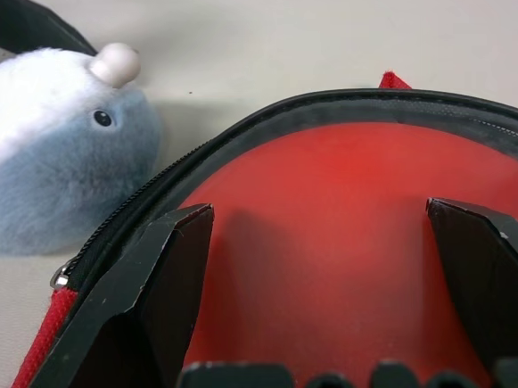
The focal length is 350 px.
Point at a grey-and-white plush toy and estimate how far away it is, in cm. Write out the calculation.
Position in the image: (80, 129)
Opposite edges: (79, 53), (79, 242)
Apparent size = 242 - 53 = 189 px
Real size: about 6.6 cm
Depth = focal length * real size / apparent size = 350 * 6.6 / 189 = 12.2 cm
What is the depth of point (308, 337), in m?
0.089
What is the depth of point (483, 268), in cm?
7.6
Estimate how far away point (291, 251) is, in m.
0.102
